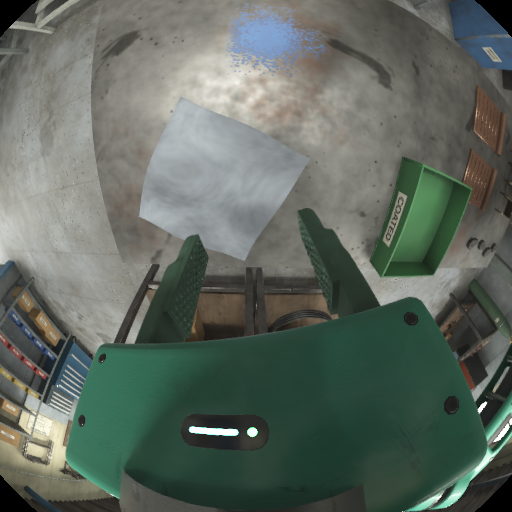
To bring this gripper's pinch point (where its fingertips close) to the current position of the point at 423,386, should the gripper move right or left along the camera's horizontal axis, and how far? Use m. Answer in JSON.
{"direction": "right", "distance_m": 0.038}

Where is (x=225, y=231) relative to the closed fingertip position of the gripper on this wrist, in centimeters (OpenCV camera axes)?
(-4.2, -1.9, 15.6)

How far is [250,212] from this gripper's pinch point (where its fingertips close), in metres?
0.146

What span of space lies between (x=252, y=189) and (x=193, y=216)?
95mm

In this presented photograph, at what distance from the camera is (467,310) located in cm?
174.8

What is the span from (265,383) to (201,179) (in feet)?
0.862

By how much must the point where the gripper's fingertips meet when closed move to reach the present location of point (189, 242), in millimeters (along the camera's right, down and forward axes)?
(-39, 9, -16)

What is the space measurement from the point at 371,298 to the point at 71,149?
1659 millimetres

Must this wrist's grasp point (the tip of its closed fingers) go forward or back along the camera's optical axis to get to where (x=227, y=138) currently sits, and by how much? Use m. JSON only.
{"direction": "forward", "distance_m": 0.078}

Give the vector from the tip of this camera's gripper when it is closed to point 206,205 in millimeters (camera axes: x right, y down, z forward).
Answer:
(-66, -53, 131)

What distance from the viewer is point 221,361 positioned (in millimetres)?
44

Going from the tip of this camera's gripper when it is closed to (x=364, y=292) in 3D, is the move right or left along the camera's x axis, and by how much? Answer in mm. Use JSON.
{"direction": "right", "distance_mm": 42}

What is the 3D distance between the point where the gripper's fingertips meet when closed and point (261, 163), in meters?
0.141

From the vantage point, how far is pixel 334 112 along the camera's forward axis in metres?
0.202

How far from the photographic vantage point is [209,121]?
20.8 cm

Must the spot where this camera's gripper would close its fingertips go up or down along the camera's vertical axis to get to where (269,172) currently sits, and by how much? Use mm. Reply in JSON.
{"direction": "up", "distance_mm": 92}

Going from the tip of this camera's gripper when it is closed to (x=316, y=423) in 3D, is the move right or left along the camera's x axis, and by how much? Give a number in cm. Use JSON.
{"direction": "right", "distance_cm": 1.6}

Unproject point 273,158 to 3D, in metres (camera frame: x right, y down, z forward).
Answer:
(0.022, -0.125, 0.240)

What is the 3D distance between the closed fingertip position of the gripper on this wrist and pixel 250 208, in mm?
144

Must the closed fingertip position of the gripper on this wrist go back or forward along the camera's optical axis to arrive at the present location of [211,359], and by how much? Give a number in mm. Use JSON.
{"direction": "back", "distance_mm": 100}
